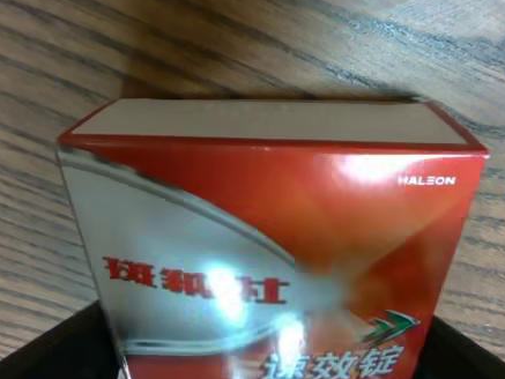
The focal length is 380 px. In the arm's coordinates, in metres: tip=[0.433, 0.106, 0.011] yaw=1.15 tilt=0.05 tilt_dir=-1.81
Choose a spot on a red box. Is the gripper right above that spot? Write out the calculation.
Red box: at (272, 212)
Spot straight below the gripper: (255, 318)
Gap right in the image: about 0.004 m
Gap up in the image: about 0.041 m
Image right, in the arm's axes = (cos(yaw), sin(yaw)) = (cos(1.15), sin(1.15)) = (0.408, 0.913)
Image up, in the arm's axes = (-sin(yaw), cos(yaw)) = (-0.913, 0.408)
Move = gap right * image right + gap up * image up = 0.004 * (0.408, 0.913) + 0.041 * (-0.913, 0.408) = (-0.036, 0.020) m
Target = tip + move = (0.433, 0.106) + (-0.036, 0.020) = (0.397, 0.126) m
Distance to move = sqrt((-0.036)^2 + 0.020^2) = 0.041 m
Lined up (within 0.02 m)? 0.041 >= 0.02, so no
